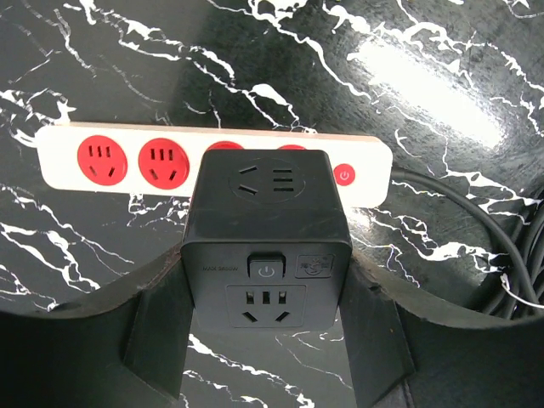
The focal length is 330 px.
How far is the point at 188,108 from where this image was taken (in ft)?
0.81

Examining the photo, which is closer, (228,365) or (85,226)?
(85,226)

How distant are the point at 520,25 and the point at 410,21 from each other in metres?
0.07

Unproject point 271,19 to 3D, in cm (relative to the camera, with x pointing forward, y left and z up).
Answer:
(22.2, 0.1, 12.6)

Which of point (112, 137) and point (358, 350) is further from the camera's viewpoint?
point (112, 137)

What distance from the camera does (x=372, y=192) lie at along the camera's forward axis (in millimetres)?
227

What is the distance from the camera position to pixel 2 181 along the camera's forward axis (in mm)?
276

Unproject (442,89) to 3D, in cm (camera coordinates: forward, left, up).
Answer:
(22.9, -11.8, 8.2)

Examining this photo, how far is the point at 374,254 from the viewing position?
0.902 ft

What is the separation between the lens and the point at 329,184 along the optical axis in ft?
0.44

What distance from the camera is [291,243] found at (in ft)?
0.37

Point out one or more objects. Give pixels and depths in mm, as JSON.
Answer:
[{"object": "black cube-shaped plastic plug adapter", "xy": [268, 212], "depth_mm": 121}, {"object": "red power button", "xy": [344, 176], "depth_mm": 224}, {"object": "long cream power strip", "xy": [132, 161], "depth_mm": 231}]

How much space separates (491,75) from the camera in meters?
0.22

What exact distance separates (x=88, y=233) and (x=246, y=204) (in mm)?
223

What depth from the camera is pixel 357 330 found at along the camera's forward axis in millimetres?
113

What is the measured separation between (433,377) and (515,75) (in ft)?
0.80

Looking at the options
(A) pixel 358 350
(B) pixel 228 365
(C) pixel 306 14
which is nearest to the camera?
(A) pixel 358 350

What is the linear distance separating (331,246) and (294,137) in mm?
124
